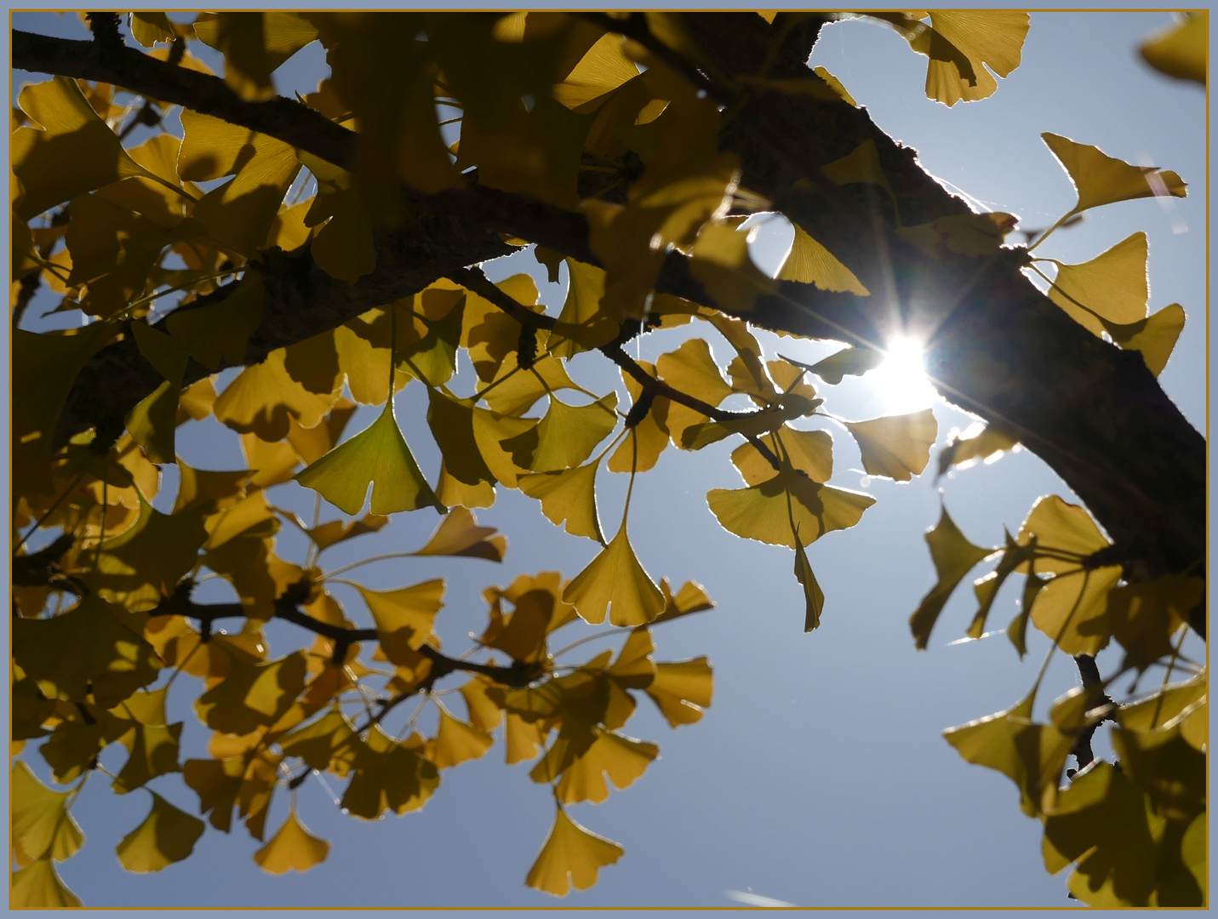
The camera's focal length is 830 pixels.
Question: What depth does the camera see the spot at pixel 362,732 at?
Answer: 0.483 metres

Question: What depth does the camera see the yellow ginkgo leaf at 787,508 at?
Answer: 0.319 metres

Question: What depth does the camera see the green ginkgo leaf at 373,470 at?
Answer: 0.345 metres

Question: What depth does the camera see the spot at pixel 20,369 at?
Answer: 0.301 metres

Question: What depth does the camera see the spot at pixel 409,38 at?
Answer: 0.180 metres

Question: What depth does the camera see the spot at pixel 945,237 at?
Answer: 0.216 metres

